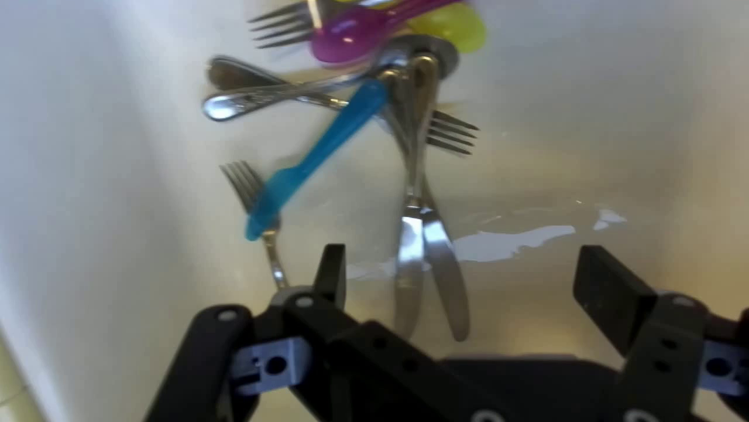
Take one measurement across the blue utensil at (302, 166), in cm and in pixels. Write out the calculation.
Physical size ≈ 16.2 cm
Endpoints: (246, 226), (382, 83)
Apparent size = √((382 - 246)² + (226 - 83)²) = 197 px
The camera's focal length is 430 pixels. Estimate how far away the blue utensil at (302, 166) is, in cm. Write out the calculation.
Depth = focal length · physical size / apparent size = 430 · 16.2 / 197 = 35.4 cm
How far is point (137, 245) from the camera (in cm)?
32.1
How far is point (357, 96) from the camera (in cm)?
32.4
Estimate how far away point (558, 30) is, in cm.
30.7
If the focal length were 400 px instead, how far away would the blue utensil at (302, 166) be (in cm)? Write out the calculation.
Depth = focal length · physical size / apparent size = 400 · 16.2 / 197 = 32.9 cm
